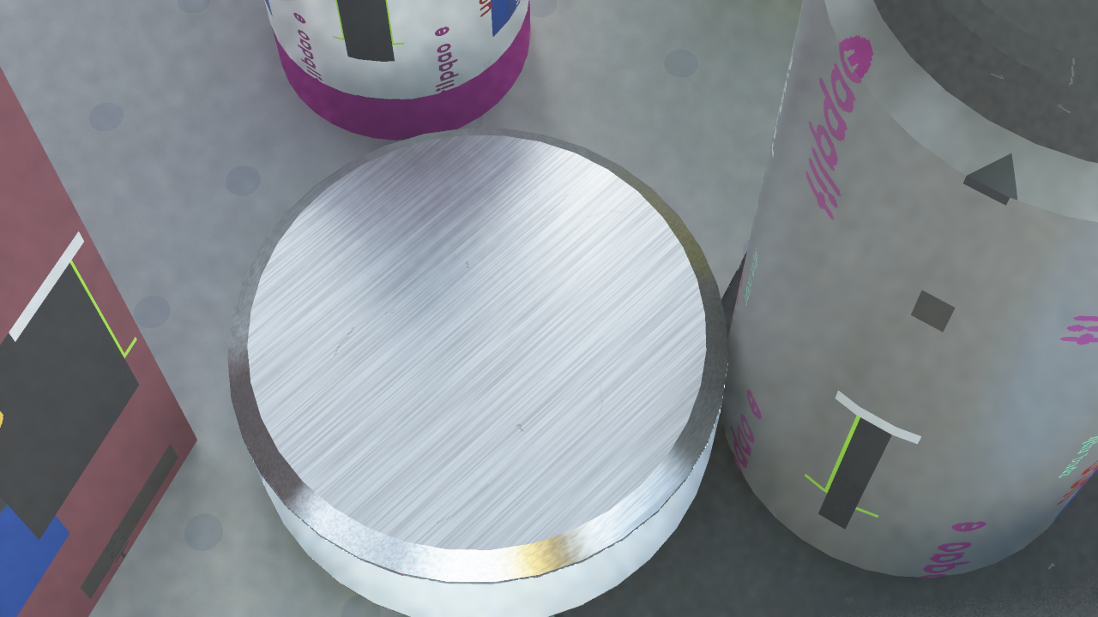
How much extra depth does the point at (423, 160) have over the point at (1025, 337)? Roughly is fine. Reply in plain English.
The point at (423, 160) is farther by 4 inches.
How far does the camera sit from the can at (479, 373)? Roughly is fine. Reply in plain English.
11 inches from the camera.
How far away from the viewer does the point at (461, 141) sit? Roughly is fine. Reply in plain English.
Its depth is about 12 inches.
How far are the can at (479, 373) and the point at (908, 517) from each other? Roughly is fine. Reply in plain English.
The distance is about 3 inches.
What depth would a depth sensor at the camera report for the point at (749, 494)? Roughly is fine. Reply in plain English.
Somewhere near 12 inches.
